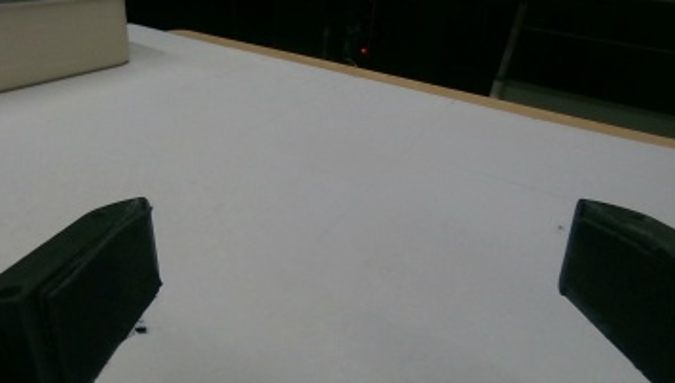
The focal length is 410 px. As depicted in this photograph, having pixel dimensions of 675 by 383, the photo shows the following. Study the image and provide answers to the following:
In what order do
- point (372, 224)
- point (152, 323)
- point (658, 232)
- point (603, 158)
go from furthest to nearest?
1. point (603, 158)
2. point (372, 224)
3. point (152, 323)
4. point (658, 232)

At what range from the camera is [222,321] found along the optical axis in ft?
0.57

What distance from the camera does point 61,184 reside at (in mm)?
250

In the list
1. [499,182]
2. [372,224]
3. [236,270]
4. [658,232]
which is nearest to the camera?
[658,232]

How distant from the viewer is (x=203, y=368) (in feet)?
0.51

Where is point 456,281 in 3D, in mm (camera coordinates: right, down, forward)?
(60, 45, 209)

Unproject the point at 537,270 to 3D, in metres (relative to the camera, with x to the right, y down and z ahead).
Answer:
(0.107, 0.042, 0.223)

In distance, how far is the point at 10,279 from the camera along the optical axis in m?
0.06

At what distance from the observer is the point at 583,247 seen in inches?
3.27

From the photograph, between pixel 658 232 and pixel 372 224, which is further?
pixel 372 224

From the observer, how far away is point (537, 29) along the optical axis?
56.60 inches

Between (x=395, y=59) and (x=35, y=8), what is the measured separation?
66.29 inches

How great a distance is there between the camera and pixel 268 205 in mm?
251

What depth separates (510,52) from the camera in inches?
59.70

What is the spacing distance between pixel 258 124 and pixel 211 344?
22.2 cm

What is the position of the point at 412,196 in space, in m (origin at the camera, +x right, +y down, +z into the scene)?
(0.049, 0.003, 0.274)

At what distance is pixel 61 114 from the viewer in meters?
0.34

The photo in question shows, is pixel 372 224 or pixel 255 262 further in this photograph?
pixel 372 224

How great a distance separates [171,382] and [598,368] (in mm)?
172

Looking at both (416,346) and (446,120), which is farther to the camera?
(446,120)

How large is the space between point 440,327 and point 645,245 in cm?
12.3

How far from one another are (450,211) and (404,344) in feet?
0.37

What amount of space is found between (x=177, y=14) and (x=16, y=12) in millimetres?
1253
